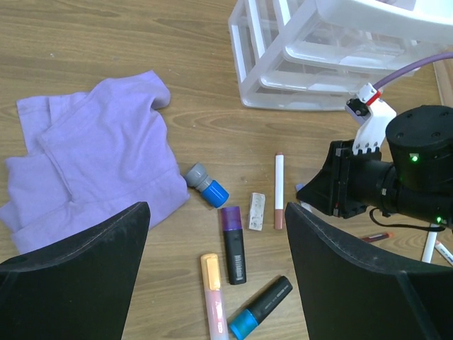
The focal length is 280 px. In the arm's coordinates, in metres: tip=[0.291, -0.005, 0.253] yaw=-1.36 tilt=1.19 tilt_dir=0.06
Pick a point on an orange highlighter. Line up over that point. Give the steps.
Orange highlighter: at (209, 260)
Spot straight below the gripper: (160, 235)
Offset right in the picture ~ 0.062 m
Offset up in the picture ~ -0.032 m
Picture right, in the arm's axes = (cos(yaw), sin(yaw)) = (cos(-1.36), sin(-1.36)) = (0.209, -0.978)
Picture up, in the arm's axes = (-sin(yaw), cos(yaw)) = (0.978, 0.209)
Move = offset right * picture right + offset up * picture up = 0.062 * (0.209, -0.978) + (-0.032) * (0.978, 0.209) = (-0.018, -0.067) m
New position = tip + move = (0.291, -0.005) + (-0.018, -0.067) = (0.273, -0.072) m
Length of the move = sqrt((-0.018)**2 + (-0.067)**2) = 0.069 m
Already lined up (within 0.02 m)? 0.069 >= 0.02, so no
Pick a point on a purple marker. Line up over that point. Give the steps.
Purple marker: at (231, 224)
Spot straight below the gripper: (160, 235)
Offset right in the picture ~ 0.093 m
Offset up in the picture ~ 0.015 m
Picture right, in the arm's axes = (cos(yaw), sin(yaw)) = (cos(-1.36), sin(-1.36)) = (0.209, -0.978)
Picture up, in the arm's axes = (-sin(yaw), cos(yaw)) = (0.978, 0.209)
Move = offset right * picture right + offset up * picture up = 0.093 * (0.209, -0.978) + 0.015 * (0.978, 0.209) = (0.034, -0.088) m
New position = tip + move = (0.291, -0.005) + (0.034, -0.088) = (0.325, -0.093) m
Length of the move = sqrt(0.034**2 + (-0.088)**2) = 0.094 m
Already lined up (within 0.02 m)? 0.094 >= 0.02, so no
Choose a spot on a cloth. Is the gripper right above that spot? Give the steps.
Cloth: at (100, 157)
Spot straight below the gripper: (160, 235)
Offset right in the picture ~ -0.082 m
Offset up in the picture ~ 0.087 m
Picture right, in the arm's axes = (cos(yaw), sin(yaw)) = (cos(-1.36), sin(-1.36)) = (0.209, -0.978)
Picture up, in the arm's axes = (-sin(yaw), cos(yaw)) = (0.978, 0.209)
Move = offset right * picture right + offset up * picture up = -0.082 * (0.209, -0.978) + 0.087 * (0.978, 0.209) = (0.068, 0.098) m
New position = tip + move = (0.291, -0.005) + (0.068, 0.098) = (0.359, 0.093) m
Length of the move = sqrt(0.068**2 + 0.098**2) = 0.119 m
Lined up (within 0.02 m)? 0.119 >= 0.02, so no
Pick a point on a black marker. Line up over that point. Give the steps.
Black marker: at (265, 304)
Spot straight below the gripper: (160, 235)
Offset right in the picture ~ 0.142 m
Offset up in the picture ~ -0.090 m
Picture right, in the arm's axes = (cos(yaw), sin(yaw)) = (cos(-1.36), sin(-1.36)) = (0.209, -0.978)
Picture up, in the arm's axes = (-sin(yaw), cos(yaw)) = (0.978, 0.209)
Move = offset right * picture right + offset up * picture up = 0.142 * (0.209, -0.978) + (-0.090) * (0.978, 0.209) = (-0.058, -0.158) m
New position = tip + move = (0.291, -0.005) + (-0.058, -0.158) = (0.233, -0.163) m
Length of the move = sqrt((-0.058)**2 + (-0.158)**2) = 0.168 m
Already lined up (within 0.02 m)? 0.168 >= 0.02, so no
